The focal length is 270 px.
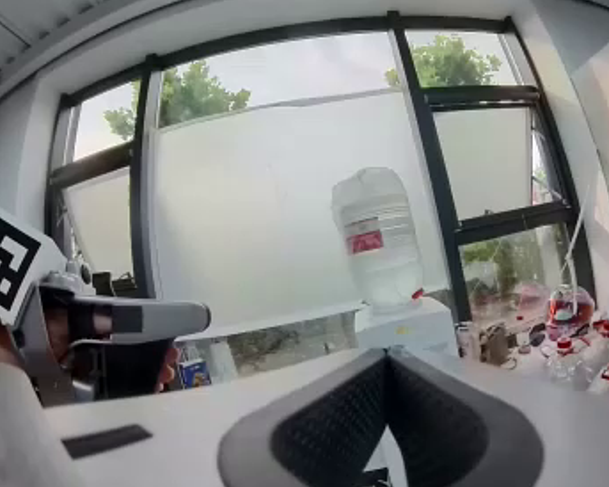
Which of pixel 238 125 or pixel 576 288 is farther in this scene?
pixel 238 125

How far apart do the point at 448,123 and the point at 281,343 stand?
161.6 cm

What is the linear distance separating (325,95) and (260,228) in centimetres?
85.4

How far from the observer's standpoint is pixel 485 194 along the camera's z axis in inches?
51.66

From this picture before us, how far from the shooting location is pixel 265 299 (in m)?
1.469

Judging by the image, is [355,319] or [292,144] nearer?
[355,319]

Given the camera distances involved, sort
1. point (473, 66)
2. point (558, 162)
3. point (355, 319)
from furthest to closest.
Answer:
1. point (473, 66)
2. point (558, 162)
3. point (355, 319)

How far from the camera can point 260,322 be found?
57.68 inches

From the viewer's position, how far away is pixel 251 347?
1561 millimetres

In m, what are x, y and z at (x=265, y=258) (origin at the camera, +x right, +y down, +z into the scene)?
(-0.207, 0.080, 1.474)

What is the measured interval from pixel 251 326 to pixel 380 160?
3.715 ft

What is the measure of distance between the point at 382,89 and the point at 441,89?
0.354 m

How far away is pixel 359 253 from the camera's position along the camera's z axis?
834 millimetres

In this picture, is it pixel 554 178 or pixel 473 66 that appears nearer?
pixel 554 178

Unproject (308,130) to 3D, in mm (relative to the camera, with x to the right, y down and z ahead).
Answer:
(0, -632, 1462)

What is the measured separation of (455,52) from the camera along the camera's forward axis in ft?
4.469

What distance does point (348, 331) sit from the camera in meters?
1.447

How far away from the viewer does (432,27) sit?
4.380 feet

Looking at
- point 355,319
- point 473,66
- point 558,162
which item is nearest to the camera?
point 355,319

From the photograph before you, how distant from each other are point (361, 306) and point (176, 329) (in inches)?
49.52

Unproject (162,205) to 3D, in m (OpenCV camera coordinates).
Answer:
(-0.853, -0.209, 1.603)

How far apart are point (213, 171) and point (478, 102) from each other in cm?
162.4

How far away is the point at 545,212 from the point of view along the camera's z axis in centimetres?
112.5
